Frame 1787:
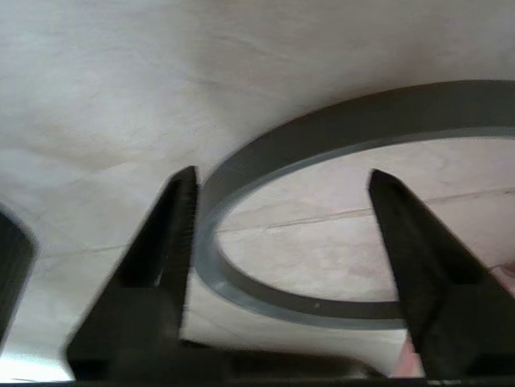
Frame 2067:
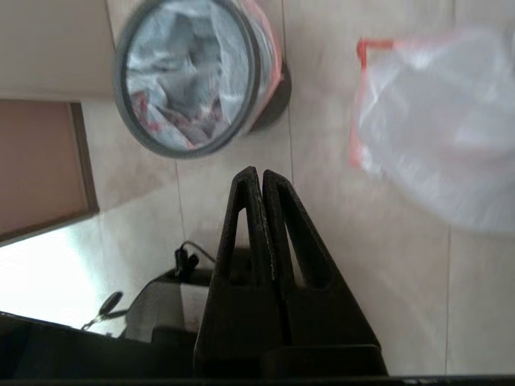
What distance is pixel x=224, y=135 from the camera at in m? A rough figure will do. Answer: 0.51 meters.
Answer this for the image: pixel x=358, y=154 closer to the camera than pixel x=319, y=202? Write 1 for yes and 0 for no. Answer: 1
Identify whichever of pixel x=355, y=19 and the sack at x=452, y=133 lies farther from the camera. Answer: Pixel x=355, y=19.
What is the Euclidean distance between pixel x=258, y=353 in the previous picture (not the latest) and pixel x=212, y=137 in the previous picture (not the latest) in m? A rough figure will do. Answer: 0.43 meters.
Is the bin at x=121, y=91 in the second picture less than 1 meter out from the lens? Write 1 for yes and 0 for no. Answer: 1
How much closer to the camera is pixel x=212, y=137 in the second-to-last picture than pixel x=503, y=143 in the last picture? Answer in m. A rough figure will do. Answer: 0.30 meters.
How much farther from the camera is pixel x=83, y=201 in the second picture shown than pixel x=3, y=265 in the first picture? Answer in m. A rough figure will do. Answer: 0.74 meters.
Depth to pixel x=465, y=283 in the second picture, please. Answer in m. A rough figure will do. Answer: 0.69 meters.
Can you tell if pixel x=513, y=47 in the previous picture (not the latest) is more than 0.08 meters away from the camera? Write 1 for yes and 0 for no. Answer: 1
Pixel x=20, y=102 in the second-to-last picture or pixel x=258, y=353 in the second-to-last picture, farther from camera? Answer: Pixel x=258, y=353 in the second-to-last picture.
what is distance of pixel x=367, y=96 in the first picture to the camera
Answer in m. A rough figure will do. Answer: 0.15 meters.
